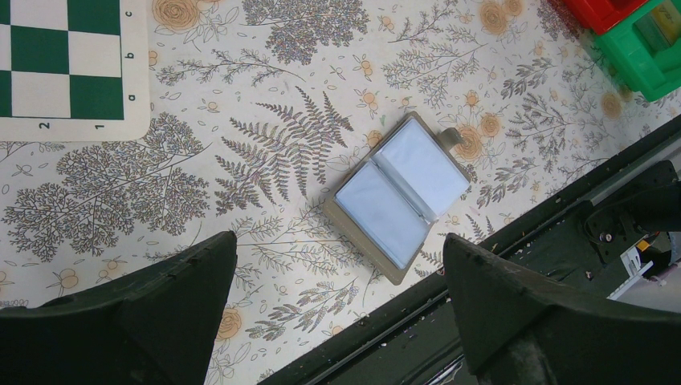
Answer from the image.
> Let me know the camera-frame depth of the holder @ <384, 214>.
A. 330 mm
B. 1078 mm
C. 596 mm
A.
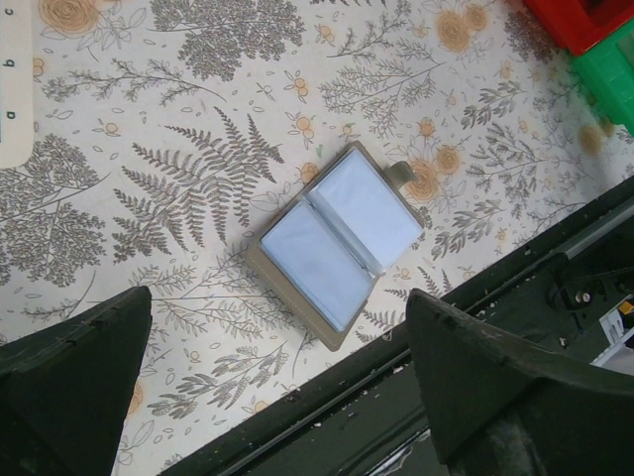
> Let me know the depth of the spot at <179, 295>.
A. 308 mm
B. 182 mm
A.
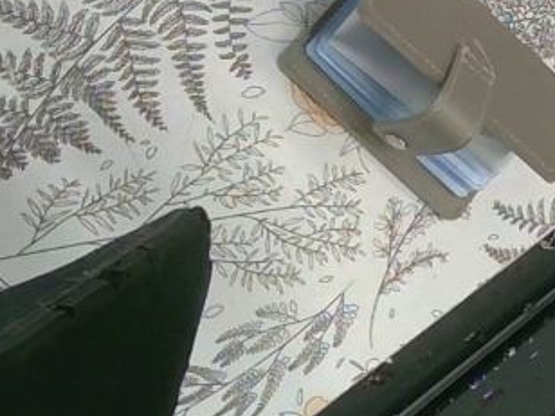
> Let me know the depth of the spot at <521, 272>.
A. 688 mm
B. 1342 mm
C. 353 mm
C.
